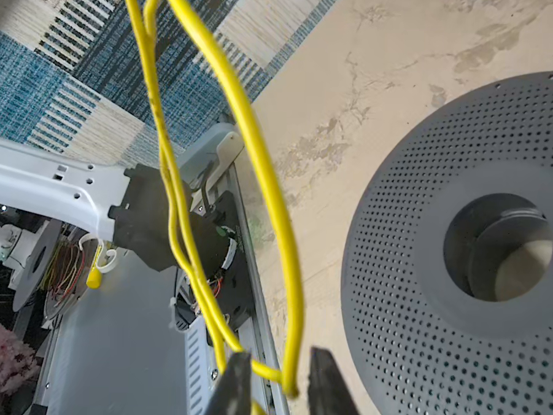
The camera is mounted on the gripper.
Operator: is the point at (443, 308) more distant from the lens than the point at (147, 398)
Robot: Nope
Operator: How long would a straight line from the point at (334, 112) to the point at (443, 308) be?
Robot: 31.0 cm
Operator: What's the additional depth of the point at (11, 67) compared with the point at (315, 412)?
Robot: 56.4 cm
Operator: If I'm looking through this camera, how far away is the point at (334, 112)?
Robot: 49.1 cm
